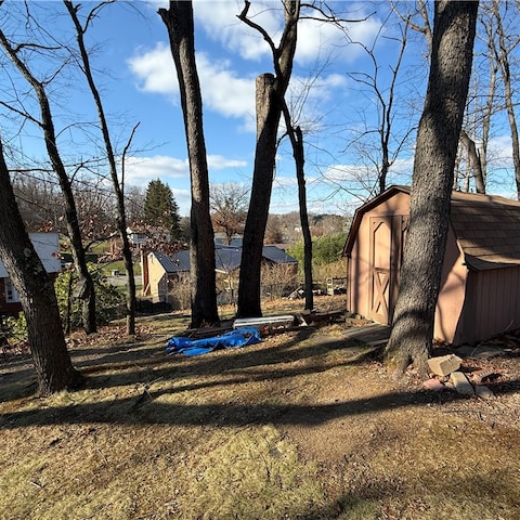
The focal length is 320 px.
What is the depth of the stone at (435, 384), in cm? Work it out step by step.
Edges: (422, 384), (444, 384)
Physical span ≈ 26.5 cm
Span in pixels = 444 − 422 = 22 px
Distance from the camera = focal length × physical span ÷ span in pixels = 320 × 26.5 ÷ 22 = 385.5 cm
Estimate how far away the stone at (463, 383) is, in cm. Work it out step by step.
Edges: (453, 372), (469, 396)
Physical span ≈ 34.6 cm
Span in pixels = √((469 − 453)² + (396 − 372)²) = 29 px
Distance from the camera = focal length × physical span ÷ span in pixels = 320 × 34.6 ÷ 29 = 381.8 cm
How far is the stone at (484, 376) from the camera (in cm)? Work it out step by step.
Edges: (470, 380), (499, 374)
Physical span ≈ 36.8 cm
Span in pixels = √((499 − 470)² + (380 − 374)²) = 30 px
Distance from the camera = focal length × physical span ÷ span in pixels = 320 × 36.8 ÷ 30 = 392.5 cm
